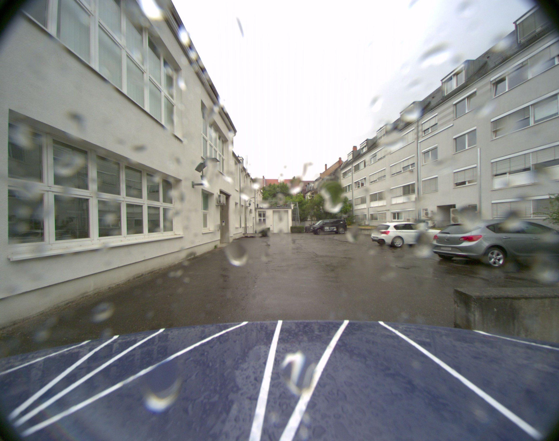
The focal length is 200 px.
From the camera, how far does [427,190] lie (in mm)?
20624

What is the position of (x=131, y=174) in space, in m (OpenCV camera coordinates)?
(-4.43, -1.42, 5.83)

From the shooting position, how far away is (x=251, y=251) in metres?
11.1

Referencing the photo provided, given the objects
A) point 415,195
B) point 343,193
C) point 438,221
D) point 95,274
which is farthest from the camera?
point 343,193

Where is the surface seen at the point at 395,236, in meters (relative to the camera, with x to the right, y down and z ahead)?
(6.50, 0.76, 11.09)

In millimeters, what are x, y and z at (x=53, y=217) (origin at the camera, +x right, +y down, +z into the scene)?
(-5983, -134, 5179)

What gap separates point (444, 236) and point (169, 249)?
958 cm

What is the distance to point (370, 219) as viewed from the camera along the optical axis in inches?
1242

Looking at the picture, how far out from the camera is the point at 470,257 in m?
6.03

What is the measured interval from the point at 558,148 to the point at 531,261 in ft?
37.9

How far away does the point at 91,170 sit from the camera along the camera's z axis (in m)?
4.33

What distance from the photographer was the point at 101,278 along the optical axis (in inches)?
165

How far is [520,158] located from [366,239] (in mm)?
11124

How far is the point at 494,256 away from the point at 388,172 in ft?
77.8

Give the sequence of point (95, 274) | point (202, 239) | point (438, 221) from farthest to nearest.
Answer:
point (438, 221) → point (202, 239) → point (95, 274)

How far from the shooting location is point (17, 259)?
123 inches

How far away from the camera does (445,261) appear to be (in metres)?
6.81

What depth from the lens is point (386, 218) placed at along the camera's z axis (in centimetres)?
2757

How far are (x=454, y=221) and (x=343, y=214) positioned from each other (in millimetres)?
24899

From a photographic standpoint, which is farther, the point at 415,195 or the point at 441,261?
the point at 415,195

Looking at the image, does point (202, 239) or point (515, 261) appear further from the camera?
point (202, 239)

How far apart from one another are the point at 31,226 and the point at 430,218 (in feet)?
84.9

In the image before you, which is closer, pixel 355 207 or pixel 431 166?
pixel 431 166
